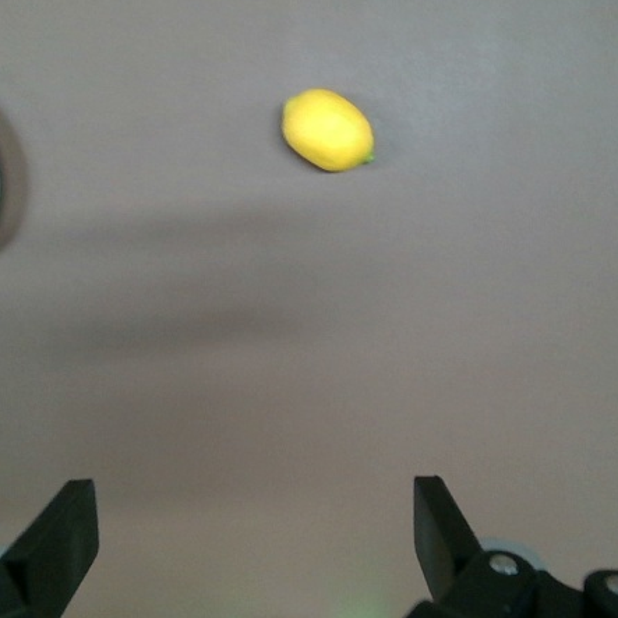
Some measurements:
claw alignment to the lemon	5cm to the right, then 16cm up
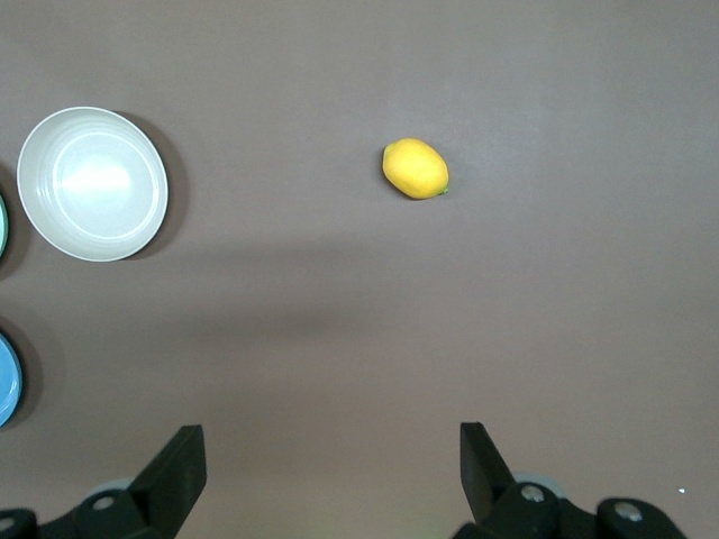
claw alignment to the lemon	7cm to the right, then 14cm up
